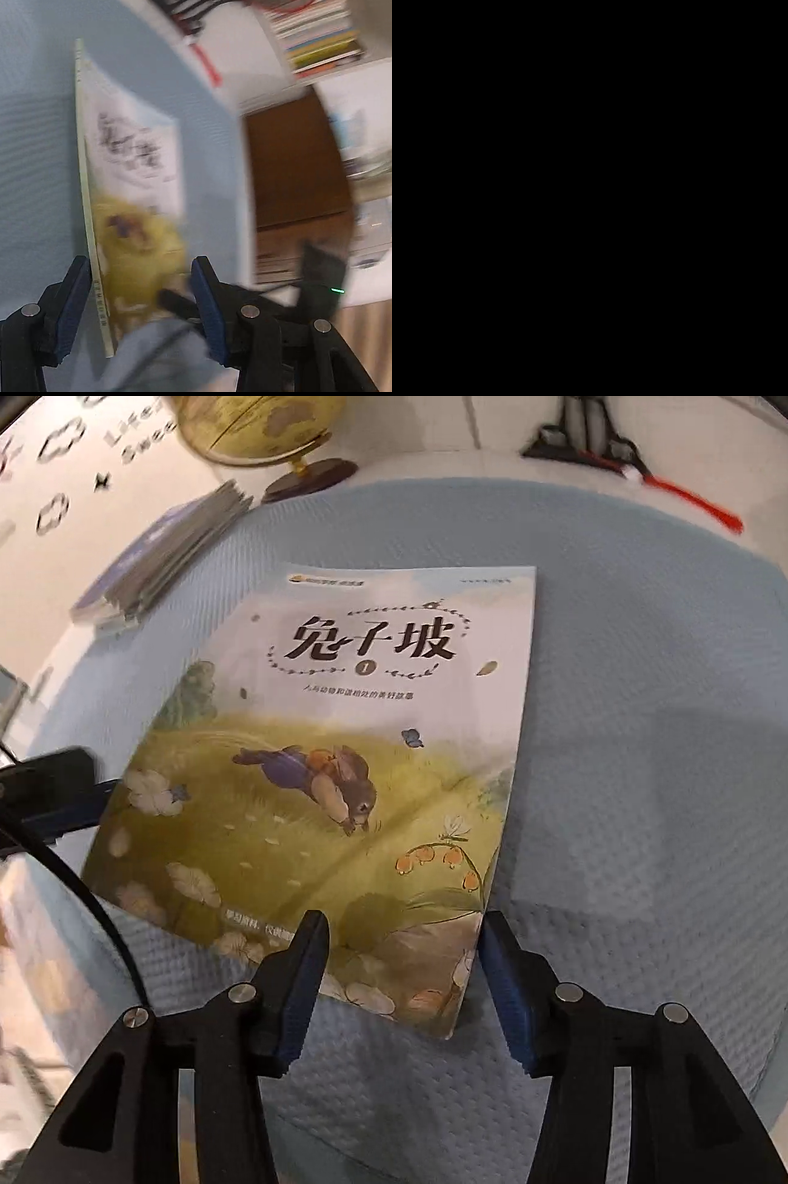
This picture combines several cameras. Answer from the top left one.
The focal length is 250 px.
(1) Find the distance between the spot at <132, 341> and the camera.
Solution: Depth: 18.8 centimeters.
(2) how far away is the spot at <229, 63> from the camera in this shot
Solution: It's 57.0 centimeters away.
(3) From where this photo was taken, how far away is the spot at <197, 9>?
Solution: I'd say 42.2 centimeters.
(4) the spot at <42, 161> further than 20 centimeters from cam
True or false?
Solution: false
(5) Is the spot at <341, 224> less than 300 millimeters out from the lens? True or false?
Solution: false
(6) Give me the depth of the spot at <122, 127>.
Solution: The depth is 21.3 centimeters.
